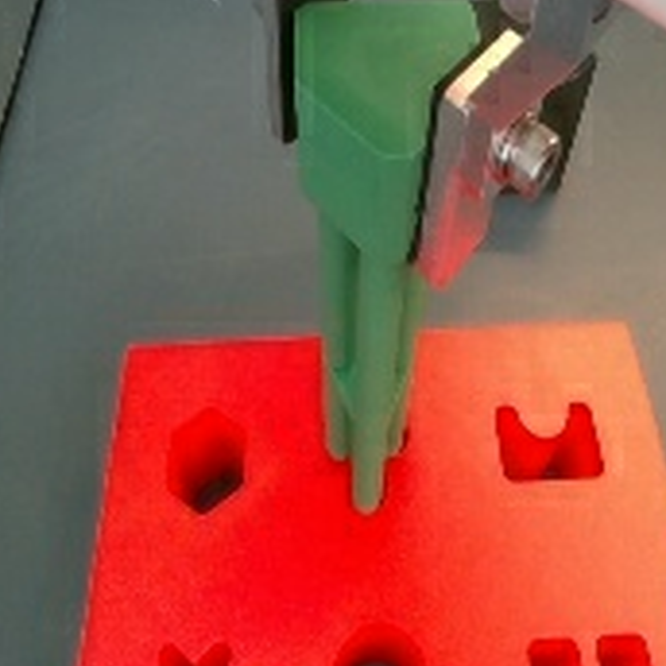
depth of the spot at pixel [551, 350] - 27.0 cm.
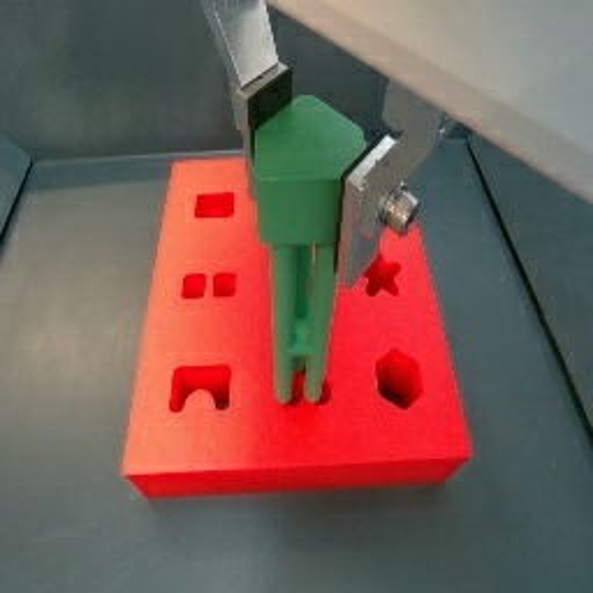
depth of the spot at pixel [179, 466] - 23.0 cm.
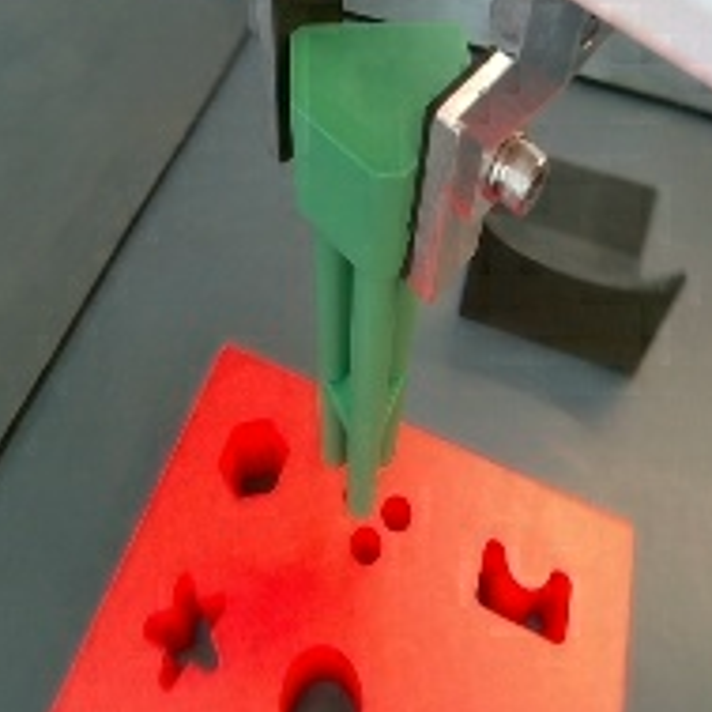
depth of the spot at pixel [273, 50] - 13.2 cm.
